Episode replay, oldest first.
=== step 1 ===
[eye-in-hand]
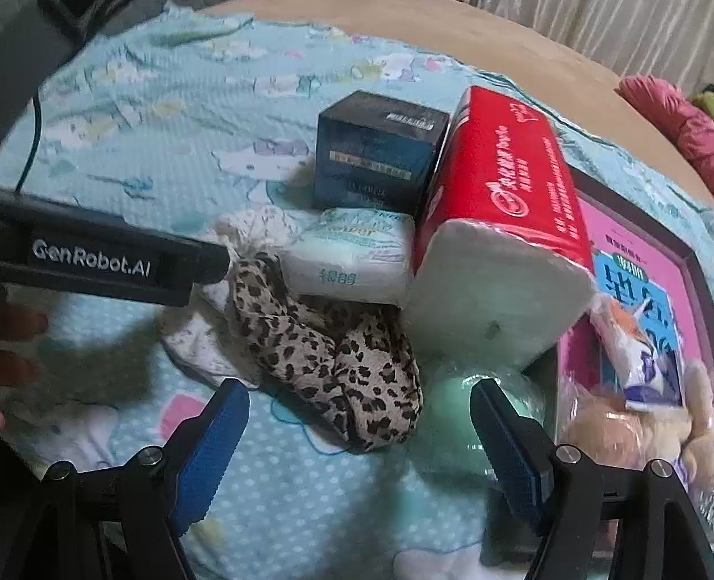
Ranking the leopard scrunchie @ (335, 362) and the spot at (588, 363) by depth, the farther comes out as the spot at (588, 363).
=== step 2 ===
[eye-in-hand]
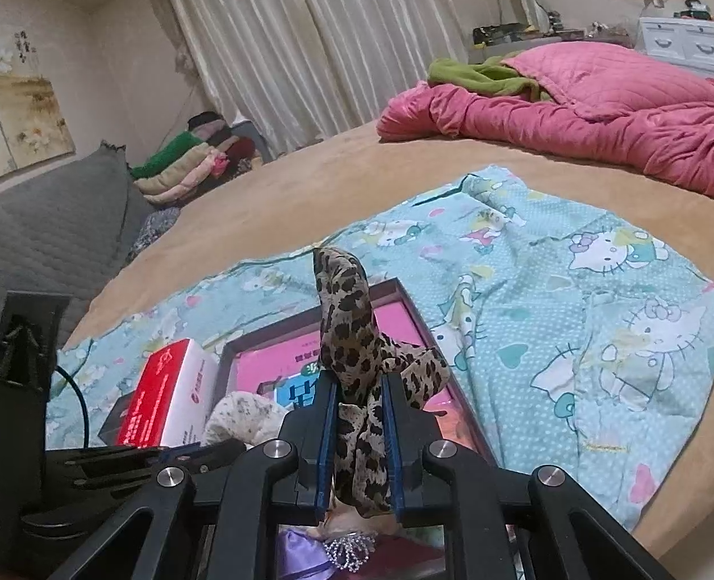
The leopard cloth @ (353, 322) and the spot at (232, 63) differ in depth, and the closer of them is the leopard cloth @ (353, 322).
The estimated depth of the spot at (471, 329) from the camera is 30.9 centimeters.
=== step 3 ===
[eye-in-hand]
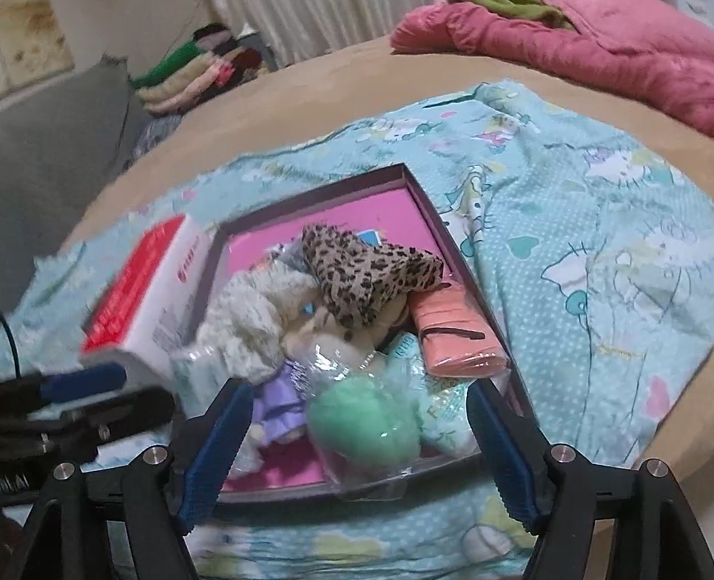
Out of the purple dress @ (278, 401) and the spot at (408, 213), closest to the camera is the purple dress @ (278, 401).
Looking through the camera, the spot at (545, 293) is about 22.8 centimeters away.
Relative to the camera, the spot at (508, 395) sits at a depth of 17.4 centimeters.
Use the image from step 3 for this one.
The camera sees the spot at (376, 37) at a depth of 232.7 centimeters.
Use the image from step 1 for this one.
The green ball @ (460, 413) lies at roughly 13.7 centimeters from the camera.
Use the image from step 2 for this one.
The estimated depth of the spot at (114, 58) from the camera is 196.1 centimeters.
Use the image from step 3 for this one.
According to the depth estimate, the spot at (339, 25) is 220.9 centimeters from the camera.
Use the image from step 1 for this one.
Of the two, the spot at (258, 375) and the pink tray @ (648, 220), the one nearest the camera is the spot at (258, 375).
